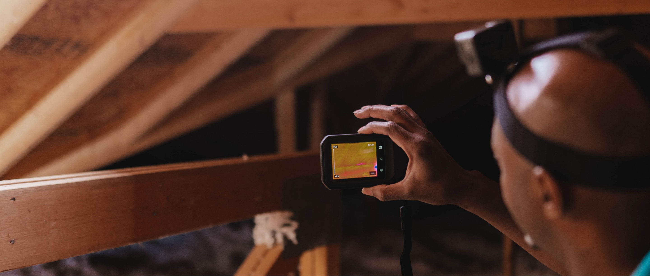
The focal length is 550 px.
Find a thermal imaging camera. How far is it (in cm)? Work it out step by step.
Pixel: (360, 161)
Edge pixels: (320, 161), (407, 161)
Size in pixels = 407 - 320 = 87 px
Physical size ≈ 12.3 cm
Depth = focal length × physical size / size in pixels = 550 × 12.3 / 87 = 77.8 cm
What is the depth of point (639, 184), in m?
0.502
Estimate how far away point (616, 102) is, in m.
0.496
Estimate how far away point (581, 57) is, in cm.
51.8
